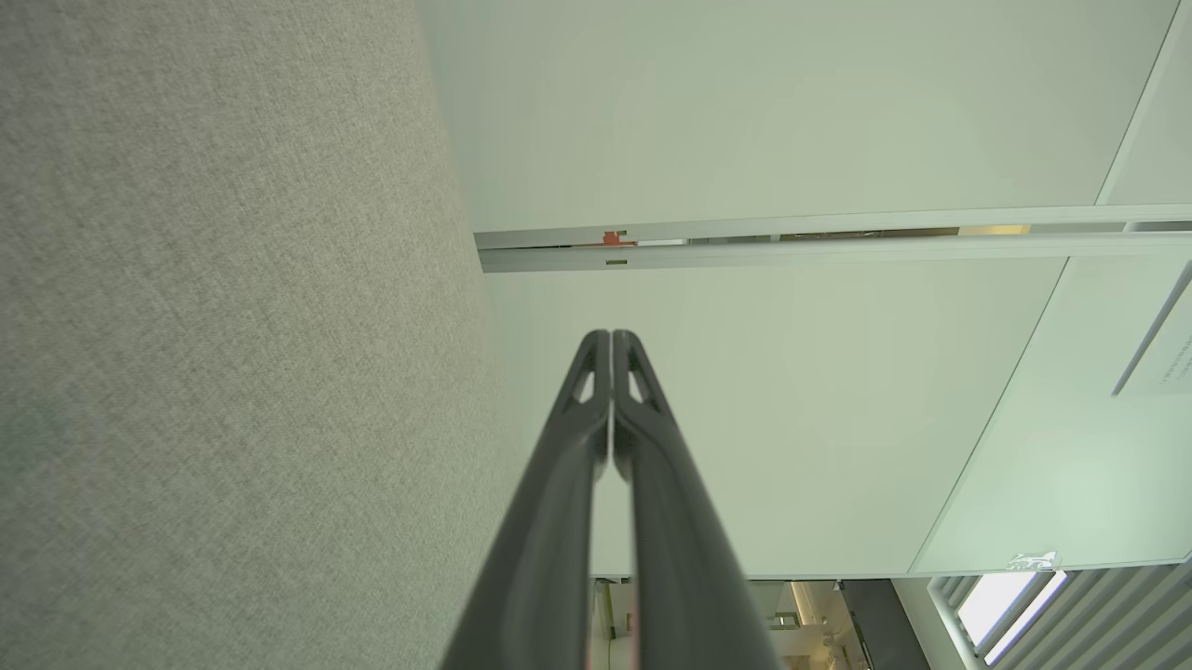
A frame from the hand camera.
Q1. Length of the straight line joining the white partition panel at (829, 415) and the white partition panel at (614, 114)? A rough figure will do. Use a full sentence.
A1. The distance from the white partition panel at (829, 415) to the white partition panel at (614, 114) is 728 mm.

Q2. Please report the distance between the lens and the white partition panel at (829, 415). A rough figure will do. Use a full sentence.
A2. The camera sees the white partition panel at (829, 415) at a depth of 932 mm.

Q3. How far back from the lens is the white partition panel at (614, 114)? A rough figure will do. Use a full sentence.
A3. Along the camera's viewing axis, the white partition panel at (614, 114) is 638 mm out.

